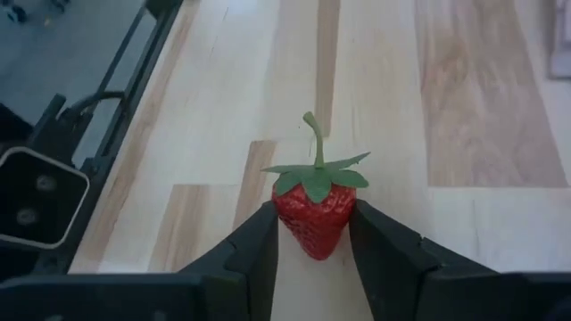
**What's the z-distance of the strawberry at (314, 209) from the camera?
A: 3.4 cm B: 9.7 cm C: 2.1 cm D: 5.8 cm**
B: 9.7 cm

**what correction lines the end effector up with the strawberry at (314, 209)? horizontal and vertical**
left: 0.1 cm, up: 0.7 cm

